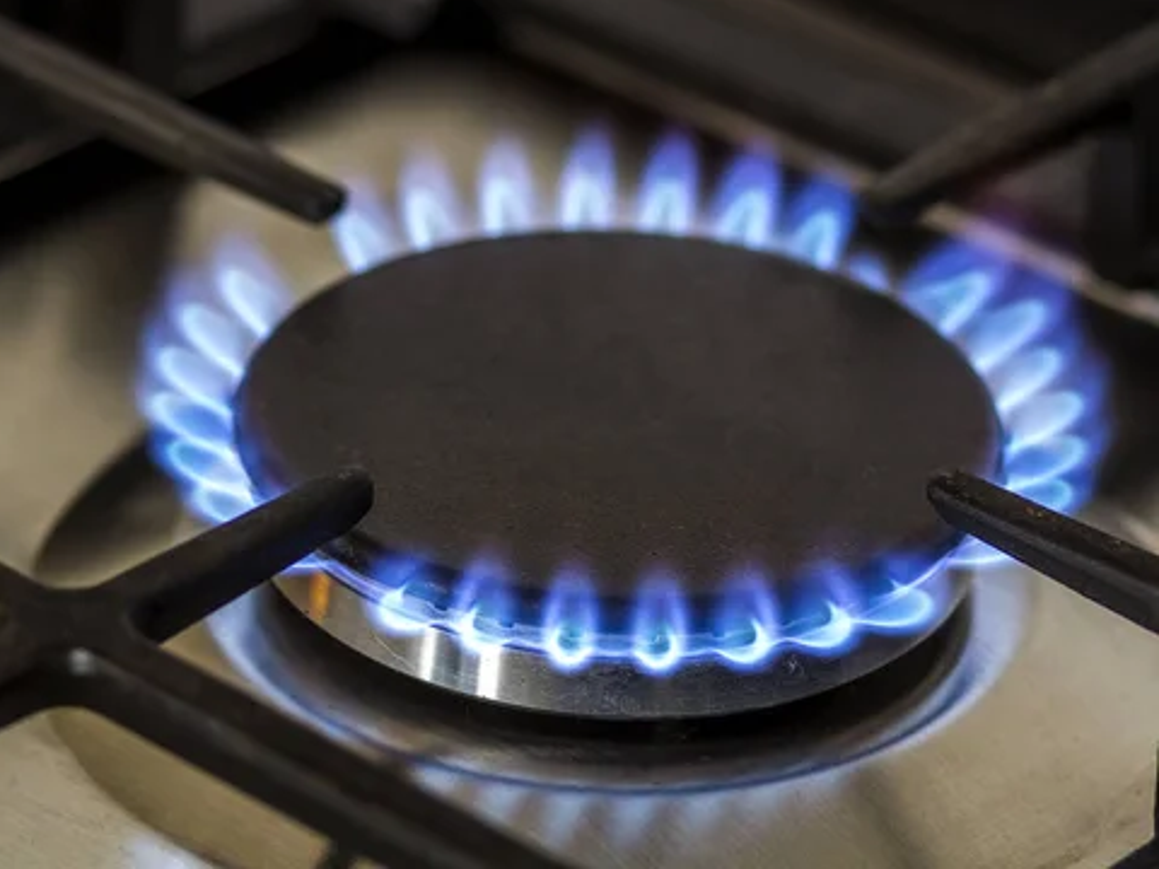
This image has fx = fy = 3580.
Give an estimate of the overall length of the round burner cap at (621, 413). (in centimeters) 7.7 centimeters
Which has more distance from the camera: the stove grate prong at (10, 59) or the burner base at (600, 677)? the stove grate prong
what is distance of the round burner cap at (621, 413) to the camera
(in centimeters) 36.3 centimeters
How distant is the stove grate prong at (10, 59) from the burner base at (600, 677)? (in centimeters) 10.4 centimeters
